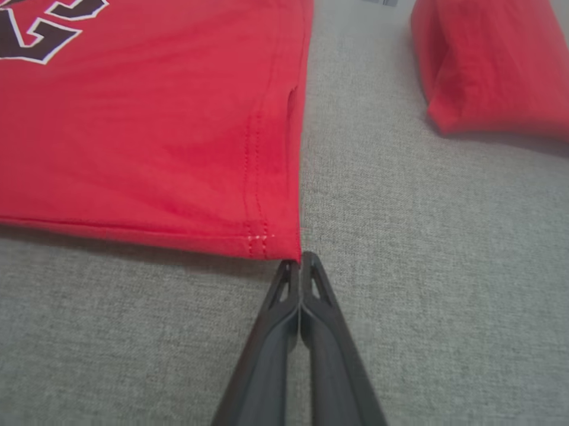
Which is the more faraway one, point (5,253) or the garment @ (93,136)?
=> The garment @ (93,136).
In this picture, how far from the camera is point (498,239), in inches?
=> 5 inches.
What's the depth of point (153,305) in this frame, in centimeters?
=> 11 centimeters.
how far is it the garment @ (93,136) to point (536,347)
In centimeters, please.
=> 21 centimeters.
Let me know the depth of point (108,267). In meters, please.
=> 0.11 meters.
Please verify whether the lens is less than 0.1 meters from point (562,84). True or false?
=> False.
